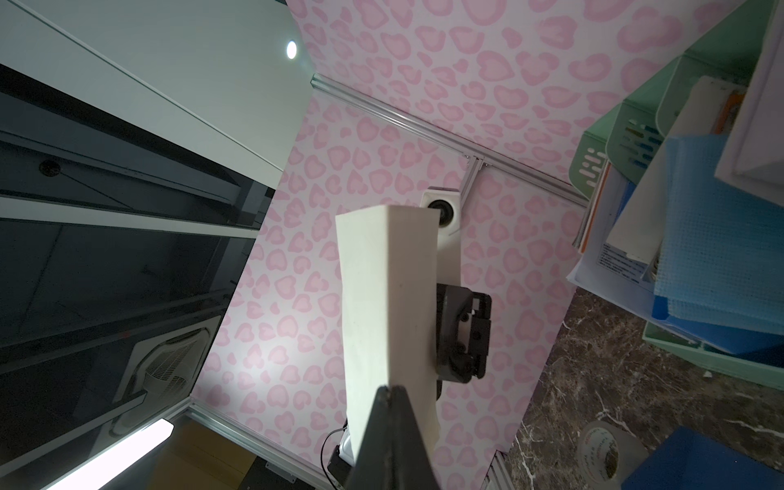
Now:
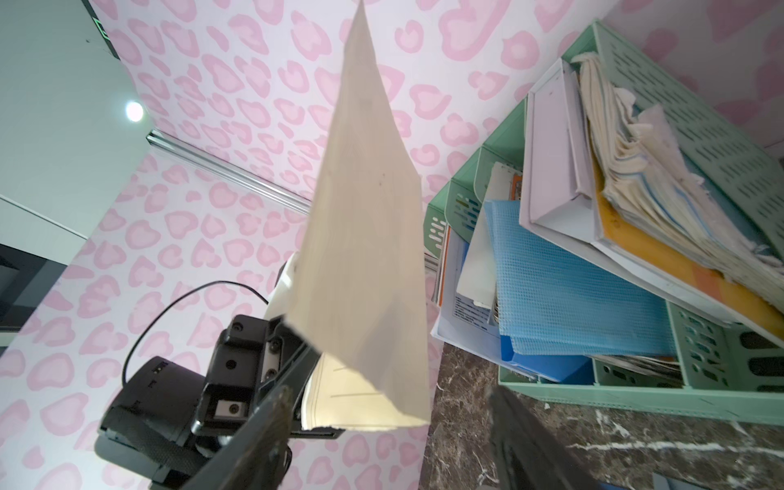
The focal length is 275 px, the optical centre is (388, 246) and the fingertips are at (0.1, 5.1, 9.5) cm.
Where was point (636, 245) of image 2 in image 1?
out of view
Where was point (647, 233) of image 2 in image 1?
out of view
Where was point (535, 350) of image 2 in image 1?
[701, 317]
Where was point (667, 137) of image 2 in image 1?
out of view
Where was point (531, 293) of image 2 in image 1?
[713, 255]
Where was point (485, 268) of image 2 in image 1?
[651, 219]
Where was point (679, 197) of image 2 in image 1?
out of view
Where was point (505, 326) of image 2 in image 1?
[663, 287]
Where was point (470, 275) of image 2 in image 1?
[628, 225]
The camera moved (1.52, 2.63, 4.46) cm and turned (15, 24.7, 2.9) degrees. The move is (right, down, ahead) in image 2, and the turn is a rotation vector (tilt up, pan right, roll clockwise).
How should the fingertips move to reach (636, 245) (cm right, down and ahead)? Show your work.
In image 1: out of view, so can't triangulate
Depth by eye ≈ 18.8 cm
Right of the camera = (x − centre x) × depth / focal length = (636 − 388) × 18.8 / 275 = 17.0 cm
Down from the camera = (y − centre y) × depth / focal length = (245 − 246) × 18.8 / 275 = -0.1 cm
Offset = (right, down, depth) − fingertips = (17.0, -0.1, 18.8) − (0.1, 5.1, 9.5) = (16.9, -5.2, 9.3) cm
Between the fingers? no
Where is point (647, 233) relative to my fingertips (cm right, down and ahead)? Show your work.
In image 1: out of view, so can't triangulate
Depth by eye ≈ 19.6 cm
Right of the camera = (x − centre x) × depth / focal length = (647 − 388) × 19.6 / 275 = 18.5 cm
Down from the camera = (y − centre y) × depth / focal length = (233 − 246) × 19.6 / 275 = -0.9 cm
Offset = (right, down, depth) − fingertips = (18.5, -0.9, 19.6) − (0.1, 5.1, 9.5) = (18.4, -6.0, 10.1) cm
Between the fingers? no
